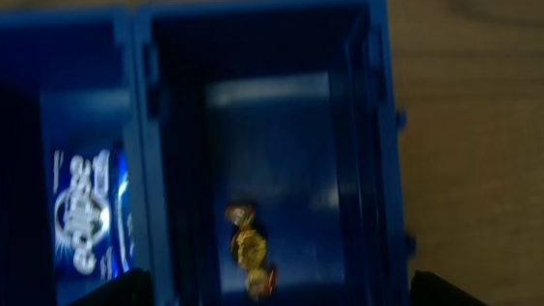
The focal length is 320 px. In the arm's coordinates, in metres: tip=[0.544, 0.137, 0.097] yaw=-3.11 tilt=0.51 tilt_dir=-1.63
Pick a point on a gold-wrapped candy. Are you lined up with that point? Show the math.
Gold-wrapped candy: pixel (248, 246)
Spot straight below the gripper: (278, 225)
Gap right in the image ≈ -0.018 m
Gap up in the image ≈ -0.012 m
Image right, in the arm's axes = (cos(yaw), sin(yaw)) = (cos(-3.11), sin(-3.11)) = (-1.000, -0.032)
Image up, in the arm's axes = (-sin(yaw), cos(yaw)) = (0.032, -1.000)
Move = gap right × image right + gap up × image up = -0.018 × (-1.000, -0.032) + (-0.012) × (0.032, -1.000) = (0.018, 0.013) m
New position = tip + move = (0.544, 0.137) + (0.018, 0.013) = (0.562, 0.150) m
Length of the move = √(0.018² + 0.013²) = 0.022 m
Lined up (within 0.02 m)? 0.022 ≥ 0.02, so no
